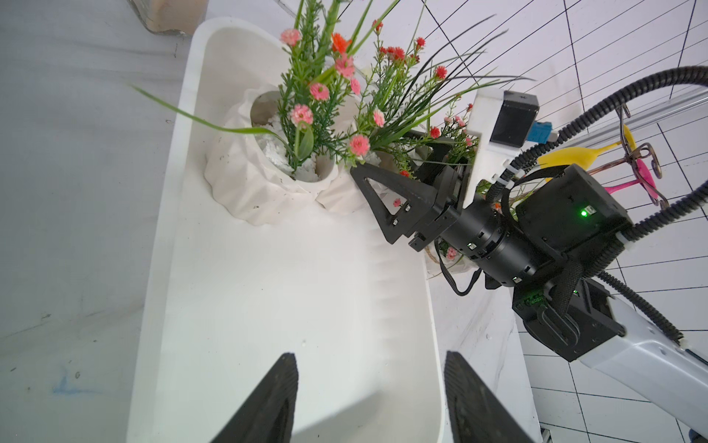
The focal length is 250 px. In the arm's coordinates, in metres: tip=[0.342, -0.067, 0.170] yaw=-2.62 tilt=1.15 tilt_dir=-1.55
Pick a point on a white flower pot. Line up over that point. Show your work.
White flower pot: at (254, 189)
Where the gripper would land: (223, 357)
Error right in the image ≈ -0.022 m (measured parallel to the ground, though from here the point appears right of the landing spot)
Error up in the image ≈ 0.103 m
Image right, in the arm's axes = (cos(yaw), sin(yaw)) = (cos(-2.62), sin(-2.62)) = (-0.867, -0.498)
Image up, in the arm's axes = (-sin(yaw), cos(yaw)) = (0.498, -0.867)
Move = error right × image right + error up × image up = -0.022 × (-0.867, -0.498) + 0.103 × (0.498, -0.867) = (0.070, -0.078) m
New position = tip + move = (0.342, -0.067) + (0.070, -0.078) = (0.412, -0.145) m
Distance to move = √(0.070² + (-0.078)²) = 0.105 m
Lined up already (within 0.02 m)? 0.105 ≥ 0.02, so no
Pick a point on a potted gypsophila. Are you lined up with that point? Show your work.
Potted gypsophila: at (271, 167)
Where the gripper would land: (223, 357)
Error right in the image ≈ -0.023 m (measured parallel to the ground, though from here the point appears right of the landing spot)
Error up in the image ≈ 0.109 m
Image right, in the arm's axes = (cos(yaw), sin(yaw)) = (cos(-2.62), sin(-2.62)) = (-0.867, -0.498)
Image up, in the arm's axes = (-sin(yaw), cos(yaw)) = (0.498, -0.867)
Move = error right × image right + error up × image up = -0.023 × (-0.867, -0.498) + 0.109 × (0.498, -0.867) = (0.074, -0.083) m
New position = tip + move = (0.342, -0.067) + (0.074, -0.083) = (0.416, -0.150) m
Distance to move = √(0.074² + (-0.083)²) = 0.111 m
Lined up (within 0.02 m)? 0.111 ≥ 0.02, so no
